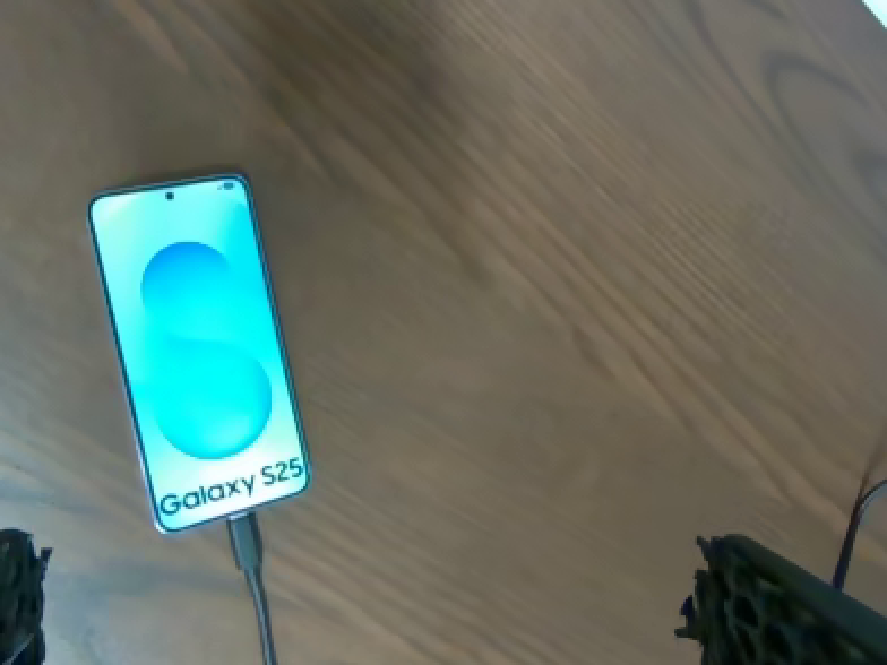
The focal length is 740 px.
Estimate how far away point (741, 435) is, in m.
0.457
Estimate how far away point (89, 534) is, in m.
0.302
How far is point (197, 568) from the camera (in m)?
0.319
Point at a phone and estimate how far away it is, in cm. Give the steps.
Position in the image: (173, 229)
Endpoints: (163, 184), (237, 515)
Apparent size = sqrt((237 - 163)^2 + (515 - 184)^2) = 339 px
Actual size ≈ 14.5 cm
Distance = focal length * actual size / apparent size = 740 * 14.5 / 339 = 31.7 cm
